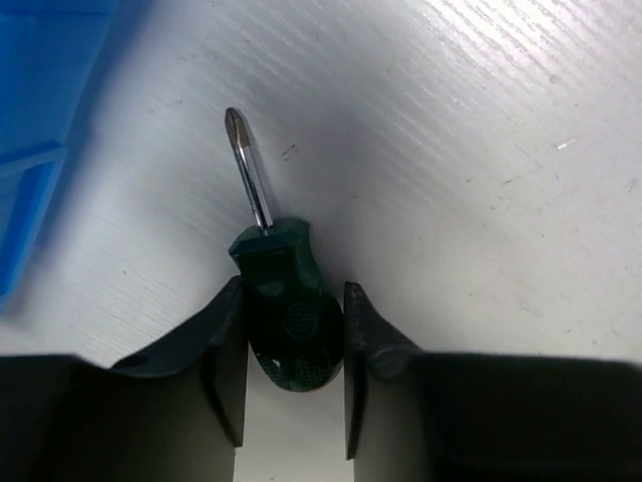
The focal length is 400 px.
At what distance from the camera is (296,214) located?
0.457 ft

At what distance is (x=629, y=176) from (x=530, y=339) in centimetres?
6.8

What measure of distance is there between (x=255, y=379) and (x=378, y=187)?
0.11 meters

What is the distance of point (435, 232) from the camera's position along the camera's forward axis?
13.5cm

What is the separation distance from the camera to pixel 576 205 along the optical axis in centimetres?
12.3

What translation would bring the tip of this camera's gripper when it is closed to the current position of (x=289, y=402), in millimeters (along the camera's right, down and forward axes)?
(-6, 59, 40)

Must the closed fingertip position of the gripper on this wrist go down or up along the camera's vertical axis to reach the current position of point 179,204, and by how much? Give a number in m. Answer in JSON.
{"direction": "up", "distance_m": 0.032}

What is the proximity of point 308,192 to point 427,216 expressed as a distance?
1.62 inches

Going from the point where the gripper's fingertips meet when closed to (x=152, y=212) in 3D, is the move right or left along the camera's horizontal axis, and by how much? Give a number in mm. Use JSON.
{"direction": "left", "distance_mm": 55}

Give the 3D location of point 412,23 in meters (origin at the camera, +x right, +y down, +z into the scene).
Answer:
(0.027, -0.060, 0.106)

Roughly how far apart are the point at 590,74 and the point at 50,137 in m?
0.15

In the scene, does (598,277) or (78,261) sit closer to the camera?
(598,277)

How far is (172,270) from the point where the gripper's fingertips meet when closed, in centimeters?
5.4

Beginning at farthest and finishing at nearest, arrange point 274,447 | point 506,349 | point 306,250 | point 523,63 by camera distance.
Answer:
point 274,447, point 506,349, point 306,250, point 523,63

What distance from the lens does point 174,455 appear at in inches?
2.53

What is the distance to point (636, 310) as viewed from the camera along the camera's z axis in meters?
0.14

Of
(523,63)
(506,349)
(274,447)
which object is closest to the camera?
(523,63)

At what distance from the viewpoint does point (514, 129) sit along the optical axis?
4.52 inches

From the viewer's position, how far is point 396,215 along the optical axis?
134mm

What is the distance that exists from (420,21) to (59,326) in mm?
199

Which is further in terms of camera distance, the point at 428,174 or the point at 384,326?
the point at 428,174

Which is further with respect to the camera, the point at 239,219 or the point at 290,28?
the point at 239,219

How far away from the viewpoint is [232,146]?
12.9cm

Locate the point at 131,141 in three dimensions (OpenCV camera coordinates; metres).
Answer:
(-0.062, -0.036, 0.134)

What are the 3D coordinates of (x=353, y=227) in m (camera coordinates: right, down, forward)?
(0.014, -0.006, 0.139)

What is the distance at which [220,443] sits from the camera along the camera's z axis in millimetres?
81
